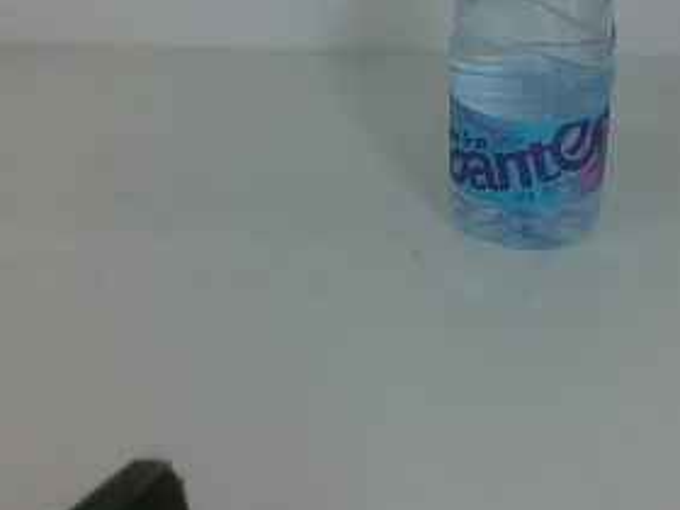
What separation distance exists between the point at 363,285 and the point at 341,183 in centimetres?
8.8

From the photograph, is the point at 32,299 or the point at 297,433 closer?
the point at 297,433

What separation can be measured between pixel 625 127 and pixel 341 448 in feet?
0.900

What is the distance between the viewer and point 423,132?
1.827 ft

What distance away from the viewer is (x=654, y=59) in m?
0.628

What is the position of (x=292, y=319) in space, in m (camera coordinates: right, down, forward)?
(-0.018, 0.024, 0.423)

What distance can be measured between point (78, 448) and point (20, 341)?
69 mm

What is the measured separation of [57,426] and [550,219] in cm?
20.1

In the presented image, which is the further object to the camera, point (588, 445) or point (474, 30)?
point (474, 30)

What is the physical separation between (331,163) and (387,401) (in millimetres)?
183

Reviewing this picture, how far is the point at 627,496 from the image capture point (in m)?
0.330

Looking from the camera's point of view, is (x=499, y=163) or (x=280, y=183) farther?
(x=280, y=183)

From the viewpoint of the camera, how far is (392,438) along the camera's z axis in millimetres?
361

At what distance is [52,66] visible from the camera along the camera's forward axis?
2.125 ft

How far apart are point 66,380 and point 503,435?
0.155m

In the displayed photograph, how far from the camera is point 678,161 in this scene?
518 millimetres

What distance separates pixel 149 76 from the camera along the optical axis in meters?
0.630

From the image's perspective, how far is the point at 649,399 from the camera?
0.368 meters

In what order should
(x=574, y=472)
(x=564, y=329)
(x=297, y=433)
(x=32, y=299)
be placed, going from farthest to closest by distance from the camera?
(x=32, y=299)
(x=564, y=329)
(x=297, y=433)
(x=574, y=472)

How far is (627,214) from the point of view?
0.475 m

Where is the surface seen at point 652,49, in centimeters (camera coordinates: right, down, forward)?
(18.2, -12.0, 62.7)

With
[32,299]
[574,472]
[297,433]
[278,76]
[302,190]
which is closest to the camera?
[574,472]

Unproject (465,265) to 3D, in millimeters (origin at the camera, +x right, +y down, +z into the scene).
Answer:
(51, 5, 448)
